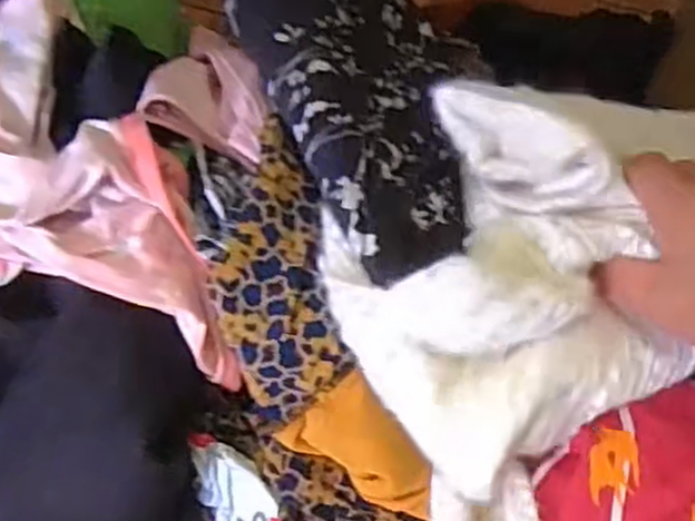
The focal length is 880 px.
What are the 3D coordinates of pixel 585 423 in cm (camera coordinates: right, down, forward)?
(12.3, 8.4, 44.6)

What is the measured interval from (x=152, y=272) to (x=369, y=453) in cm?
14.0

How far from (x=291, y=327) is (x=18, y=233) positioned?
0.140 m

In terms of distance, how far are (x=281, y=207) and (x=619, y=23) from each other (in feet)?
1.368

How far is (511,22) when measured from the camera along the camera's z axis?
0.735 m

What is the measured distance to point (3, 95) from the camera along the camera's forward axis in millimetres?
508

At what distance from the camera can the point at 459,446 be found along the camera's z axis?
1.357 ft

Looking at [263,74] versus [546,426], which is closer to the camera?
[546,426]

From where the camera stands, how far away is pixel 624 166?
0.459 metres

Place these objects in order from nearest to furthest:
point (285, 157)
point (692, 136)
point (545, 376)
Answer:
point (545, 376) < point (285, 157) < point (692, 136)

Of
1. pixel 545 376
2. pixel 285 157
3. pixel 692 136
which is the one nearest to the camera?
pixel 545 376

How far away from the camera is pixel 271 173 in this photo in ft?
1.496

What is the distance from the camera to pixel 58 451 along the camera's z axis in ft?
1.508

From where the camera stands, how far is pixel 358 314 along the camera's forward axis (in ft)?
1.382

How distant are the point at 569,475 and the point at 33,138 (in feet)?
1.129

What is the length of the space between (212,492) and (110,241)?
0.144 meters

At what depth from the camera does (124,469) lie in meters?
0.453

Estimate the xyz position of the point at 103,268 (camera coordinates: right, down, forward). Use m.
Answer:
(-0.116, 0.004, 0.427)

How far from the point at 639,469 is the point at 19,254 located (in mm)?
328

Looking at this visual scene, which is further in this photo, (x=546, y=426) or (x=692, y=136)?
(x=692, y=136)

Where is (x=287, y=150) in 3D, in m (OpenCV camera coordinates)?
(-0.031, -0.056, 0.466)

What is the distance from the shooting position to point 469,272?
0.404 metres

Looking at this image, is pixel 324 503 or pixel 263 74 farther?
pixel 263 74
